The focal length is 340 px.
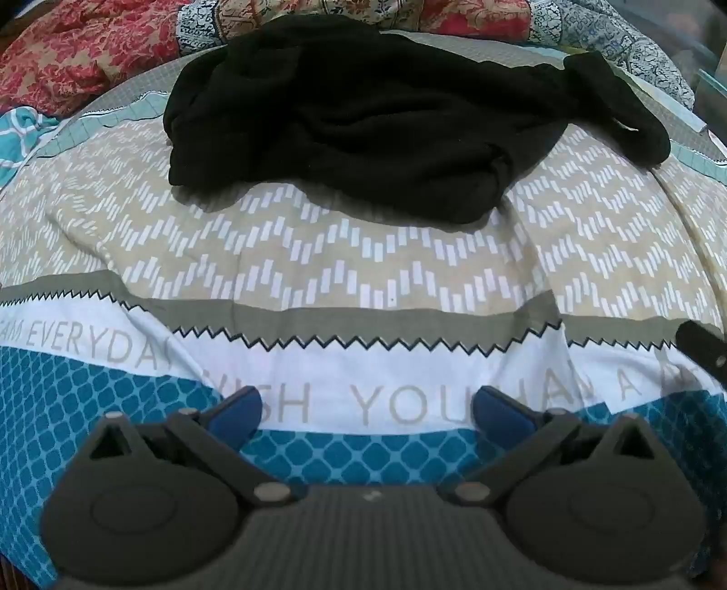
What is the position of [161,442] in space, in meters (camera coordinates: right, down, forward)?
(-0.058, 0.036, 0.076)

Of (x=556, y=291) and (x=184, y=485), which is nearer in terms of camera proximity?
(x=184, y=485)

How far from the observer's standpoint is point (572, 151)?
0.245 meters

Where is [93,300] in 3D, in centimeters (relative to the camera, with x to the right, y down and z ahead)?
(-17.7, -0.8, 16.1)

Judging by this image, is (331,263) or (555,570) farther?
(331,263)

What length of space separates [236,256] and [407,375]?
114mm

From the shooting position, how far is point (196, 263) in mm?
176

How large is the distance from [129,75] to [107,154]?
350 mm

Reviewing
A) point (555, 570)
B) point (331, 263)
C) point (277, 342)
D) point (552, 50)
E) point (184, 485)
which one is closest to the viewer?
point (555, 570)

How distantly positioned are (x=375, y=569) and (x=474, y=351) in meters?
0.124

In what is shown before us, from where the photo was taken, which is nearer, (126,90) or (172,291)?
(172,291)

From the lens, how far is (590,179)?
22.4 centimetres

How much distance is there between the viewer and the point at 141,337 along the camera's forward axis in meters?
0.150

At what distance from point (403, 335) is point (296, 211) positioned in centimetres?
10.2

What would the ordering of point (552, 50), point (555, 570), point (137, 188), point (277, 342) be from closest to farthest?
point (555, 570), point (277, 342), point (137, 188), point (552, 50)

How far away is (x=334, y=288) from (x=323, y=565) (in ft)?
0.453

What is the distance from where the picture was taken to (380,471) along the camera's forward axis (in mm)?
125

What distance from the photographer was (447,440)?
0.132 meters

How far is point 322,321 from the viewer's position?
0.160m

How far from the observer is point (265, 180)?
213 mm

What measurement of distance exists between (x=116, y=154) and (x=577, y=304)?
42.3 centimetres

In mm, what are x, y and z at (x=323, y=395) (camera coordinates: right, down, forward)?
(-21, 35, 142)

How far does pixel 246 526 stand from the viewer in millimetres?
48
